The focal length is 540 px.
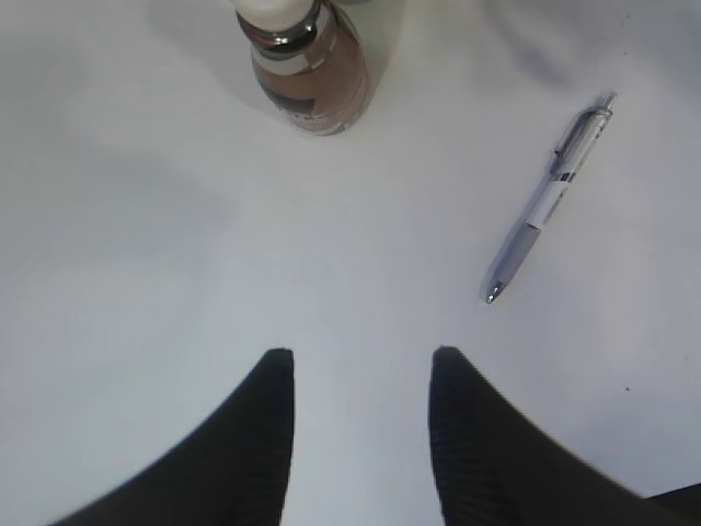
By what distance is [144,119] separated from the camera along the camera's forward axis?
0.36 m

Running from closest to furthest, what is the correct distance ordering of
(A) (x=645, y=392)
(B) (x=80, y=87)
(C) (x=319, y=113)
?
1. (C) (x=319, y=113)
2. (A) (x=645, y=392)
3. (B) (x=80, y=87)

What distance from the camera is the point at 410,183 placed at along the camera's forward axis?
13.81 inches

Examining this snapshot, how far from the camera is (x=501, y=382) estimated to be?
1.147 ft

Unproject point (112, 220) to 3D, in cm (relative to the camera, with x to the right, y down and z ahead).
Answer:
(-16.3, -1.7, 37.0)

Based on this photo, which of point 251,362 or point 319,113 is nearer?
point 319,113

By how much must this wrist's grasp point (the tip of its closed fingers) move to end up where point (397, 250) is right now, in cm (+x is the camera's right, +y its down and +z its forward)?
(2.8, -2.8, 23.2)

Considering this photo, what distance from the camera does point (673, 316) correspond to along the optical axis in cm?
33.8

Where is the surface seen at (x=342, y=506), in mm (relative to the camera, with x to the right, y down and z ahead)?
(-6, 175, 362)

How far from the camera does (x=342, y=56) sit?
0.840ft

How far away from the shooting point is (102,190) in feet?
1.21

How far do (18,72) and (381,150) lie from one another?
25.5cm

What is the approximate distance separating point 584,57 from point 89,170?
33.2 cm

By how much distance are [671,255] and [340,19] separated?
0.814 ft

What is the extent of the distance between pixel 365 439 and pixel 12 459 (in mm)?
250

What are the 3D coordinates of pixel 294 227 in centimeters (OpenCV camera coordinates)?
(-3.8, -1.2, 35.9)

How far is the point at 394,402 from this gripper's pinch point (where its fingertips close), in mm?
248

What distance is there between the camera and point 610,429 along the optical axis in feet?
1.13

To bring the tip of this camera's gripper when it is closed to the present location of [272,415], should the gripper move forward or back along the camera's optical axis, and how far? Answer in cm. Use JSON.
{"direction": "back", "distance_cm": 2.7}

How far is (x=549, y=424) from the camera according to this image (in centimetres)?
34.7

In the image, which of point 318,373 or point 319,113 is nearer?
point 319,113

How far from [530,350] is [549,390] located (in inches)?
1.11

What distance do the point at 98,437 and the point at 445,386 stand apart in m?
0.35

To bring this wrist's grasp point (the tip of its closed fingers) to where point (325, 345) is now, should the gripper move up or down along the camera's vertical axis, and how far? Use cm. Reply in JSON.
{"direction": "down", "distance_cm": 3.5}

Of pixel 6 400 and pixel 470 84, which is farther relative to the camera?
pixel 6 400

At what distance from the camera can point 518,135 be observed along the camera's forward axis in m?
0.34

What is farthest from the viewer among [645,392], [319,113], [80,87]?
[80,87]
